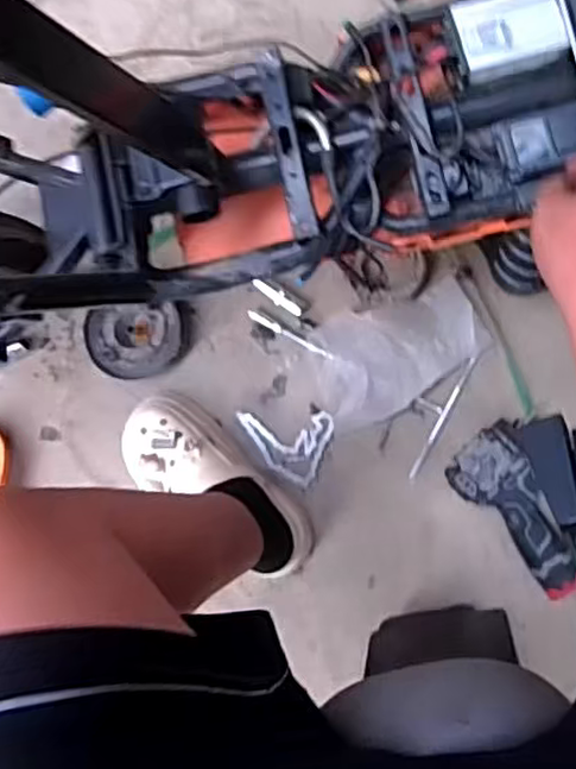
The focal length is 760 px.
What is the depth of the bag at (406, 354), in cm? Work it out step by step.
Edges: (314, 386), (482, 328)
Real span ≈ 22.7 cm
Span in pixels = √((482 - 314)² + (386 - 328)²) = 178 px
Distance from the camera = focal length · real span / span in pixels = 760 · 22.7 / 178 = 96.9 cm
